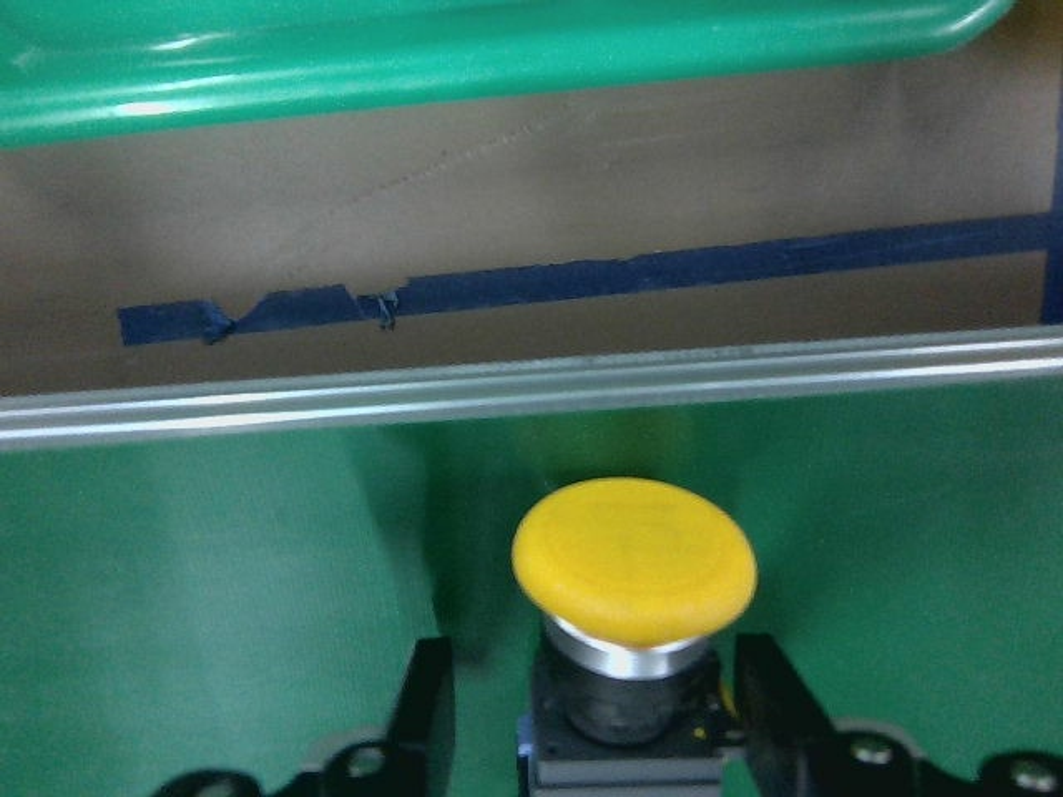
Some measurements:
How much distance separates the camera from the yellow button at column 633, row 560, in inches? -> ~5.0 inches.
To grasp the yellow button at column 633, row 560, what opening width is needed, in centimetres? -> ~4.1 centimetres.
